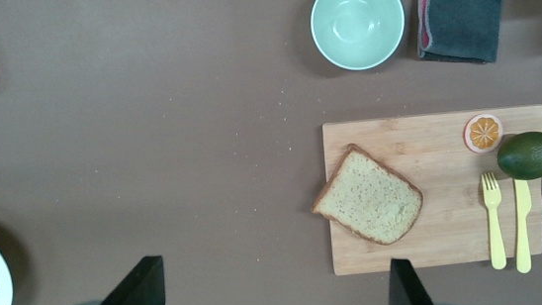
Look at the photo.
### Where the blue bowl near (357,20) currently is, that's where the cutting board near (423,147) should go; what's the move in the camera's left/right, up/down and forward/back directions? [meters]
left: 0.102; up: 0.175; back: 0.036

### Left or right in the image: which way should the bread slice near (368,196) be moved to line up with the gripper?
left

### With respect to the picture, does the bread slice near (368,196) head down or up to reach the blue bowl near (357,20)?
up

